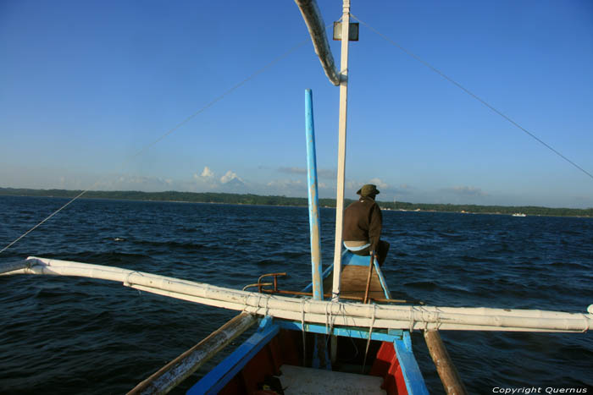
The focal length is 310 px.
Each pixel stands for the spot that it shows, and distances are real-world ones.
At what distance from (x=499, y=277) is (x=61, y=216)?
2051 inches

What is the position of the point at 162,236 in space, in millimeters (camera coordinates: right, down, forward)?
(-11448, 3322, 26188)

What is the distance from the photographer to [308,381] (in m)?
3.96

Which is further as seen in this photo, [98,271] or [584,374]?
[584,374]

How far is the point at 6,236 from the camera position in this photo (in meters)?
21.3

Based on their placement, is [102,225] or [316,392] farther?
[102,225]

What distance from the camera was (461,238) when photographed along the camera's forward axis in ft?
116

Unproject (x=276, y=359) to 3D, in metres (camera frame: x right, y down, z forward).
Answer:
(-0.26, 2.16, 4.09)

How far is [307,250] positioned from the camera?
2100cm

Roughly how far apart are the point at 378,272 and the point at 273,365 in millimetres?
4011

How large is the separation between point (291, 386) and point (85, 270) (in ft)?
10.5

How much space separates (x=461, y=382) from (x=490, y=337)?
6927 mm

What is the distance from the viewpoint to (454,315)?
342cm

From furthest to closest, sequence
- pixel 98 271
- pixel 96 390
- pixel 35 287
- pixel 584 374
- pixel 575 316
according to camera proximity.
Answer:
pixel 35 287 → pixel 584 374 → pixel 96 390 → pixel 98 271 → pixel 575 316

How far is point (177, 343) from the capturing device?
7.01 m

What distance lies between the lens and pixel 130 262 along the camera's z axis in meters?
14.9

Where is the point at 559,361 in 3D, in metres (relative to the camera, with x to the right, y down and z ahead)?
(5.92, 3.70, 6.91)

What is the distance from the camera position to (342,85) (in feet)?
13.3

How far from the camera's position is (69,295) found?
9.60 m

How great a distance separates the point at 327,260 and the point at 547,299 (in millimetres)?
9608

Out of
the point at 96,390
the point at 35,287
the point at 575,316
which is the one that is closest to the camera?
the point at 575,316

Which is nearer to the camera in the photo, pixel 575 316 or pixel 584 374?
pixel 575 316

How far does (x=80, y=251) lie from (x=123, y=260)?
3.50m
